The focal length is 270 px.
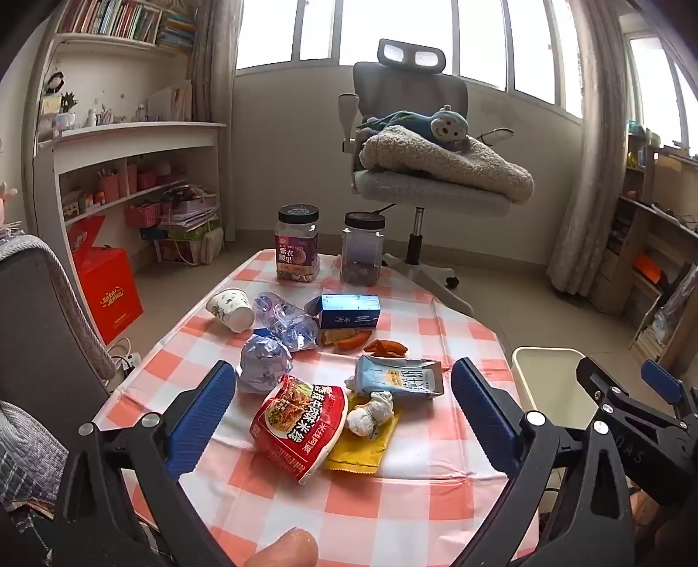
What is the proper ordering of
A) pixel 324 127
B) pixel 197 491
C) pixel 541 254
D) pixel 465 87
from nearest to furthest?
pixel 197 491, pixel 465 87, pixel 324 127, pixel 541 254

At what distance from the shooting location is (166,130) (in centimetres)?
80.1

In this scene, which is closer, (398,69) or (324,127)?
(398,69)

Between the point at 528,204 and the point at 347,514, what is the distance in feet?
5.53

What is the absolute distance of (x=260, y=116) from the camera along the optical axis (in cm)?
122.4

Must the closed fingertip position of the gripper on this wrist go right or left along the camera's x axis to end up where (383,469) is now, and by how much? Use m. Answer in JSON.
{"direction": "right", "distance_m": 0.046}

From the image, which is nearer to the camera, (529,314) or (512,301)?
(529,314)

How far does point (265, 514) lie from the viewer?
19.8 cm

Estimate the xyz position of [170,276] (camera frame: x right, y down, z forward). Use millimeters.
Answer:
(-900, -63, 1189)

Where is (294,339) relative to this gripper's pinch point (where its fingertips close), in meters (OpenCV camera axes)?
(-0.071, 0.038, 0.249)

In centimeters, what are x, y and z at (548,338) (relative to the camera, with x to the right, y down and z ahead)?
(87.6, 21.1, 89.3)

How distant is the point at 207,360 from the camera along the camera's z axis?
0.39 meters

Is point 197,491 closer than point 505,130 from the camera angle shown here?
Yes

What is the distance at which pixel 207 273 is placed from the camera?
4.089ft

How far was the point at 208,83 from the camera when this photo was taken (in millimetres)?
1018

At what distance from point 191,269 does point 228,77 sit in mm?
1100

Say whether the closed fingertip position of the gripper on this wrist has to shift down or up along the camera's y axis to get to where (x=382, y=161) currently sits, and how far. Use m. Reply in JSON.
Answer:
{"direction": "up", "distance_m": 0.374}

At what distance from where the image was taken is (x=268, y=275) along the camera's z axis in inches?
26.22

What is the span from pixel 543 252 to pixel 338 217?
4.351 feet

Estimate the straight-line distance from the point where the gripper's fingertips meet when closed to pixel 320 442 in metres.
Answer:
0.18

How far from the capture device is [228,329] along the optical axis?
469 mm

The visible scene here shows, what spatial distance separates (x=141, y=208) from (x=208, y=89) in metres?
0.75

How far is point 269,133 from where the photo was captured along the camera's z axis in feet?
4.17

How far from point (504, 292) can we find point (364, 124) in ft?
3.46

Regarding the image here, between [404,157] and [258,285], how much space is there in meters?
0.49

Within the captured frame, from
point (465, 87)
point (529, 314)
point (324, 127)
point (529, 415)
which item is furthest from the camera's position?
point (324, 127)

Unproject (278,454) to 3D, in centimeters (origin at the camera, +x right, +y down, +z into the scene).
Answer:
(-6.8, 17.4, 23.8)
